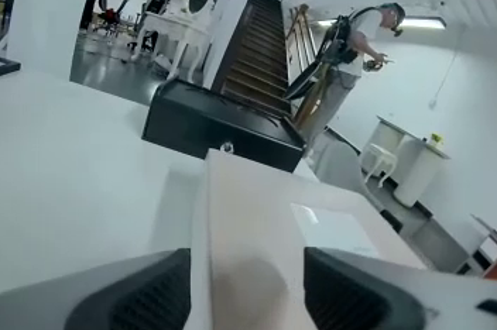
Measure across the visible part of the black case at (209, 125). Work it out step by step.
True span ≈ 24.4 cm
Edge pixels: (150, 105), (301, 156)
Span in the image = √((301 - 150)² + (156 - 105)²) = 159 px
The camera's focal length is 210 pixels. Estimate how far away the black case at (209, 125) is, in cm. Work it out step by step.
Depth = focal length × true span / span in the image = 210 × 24.4 / 159 = 32.2 cm
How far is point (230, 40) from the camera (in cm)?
250.4
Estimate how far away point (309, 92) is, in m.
1.813
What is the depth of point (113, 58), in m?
2.789
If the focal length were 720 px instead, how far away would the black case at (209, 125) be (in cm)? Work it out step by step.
Depth = focal length × true span / span in the image = 720 × 24.4 / 159 = 110.5 cm
